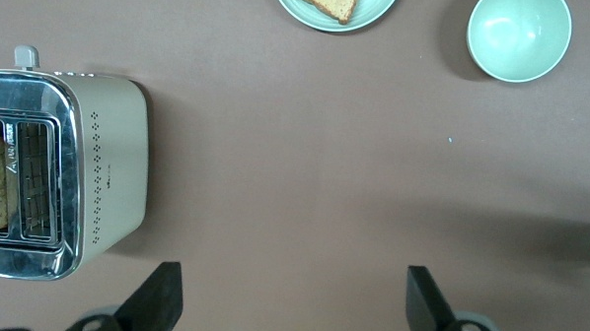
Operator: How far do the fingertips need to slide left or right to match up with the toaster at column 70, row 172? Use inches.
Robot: left by 10.8 inches
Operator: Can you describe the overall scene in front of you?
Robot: I'm looking down at a plain brownish-grey surface with a cream and chrome toaster on the left. At the top there is a pale green plate with a piece of bread on it, and a pale green bowl sits in the upper right. Two dark gripper fingers reach in from the bottom edge.
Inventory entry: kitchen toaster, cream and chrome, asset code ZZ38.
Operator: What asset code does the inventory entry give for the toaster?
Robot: The toaster's asset code is ZZ38.
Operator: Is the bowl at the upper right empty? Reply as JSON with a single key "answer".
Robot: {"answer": "yes"}
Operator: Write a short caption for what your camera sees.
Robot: Toaster, bread and mint-green dishes from above
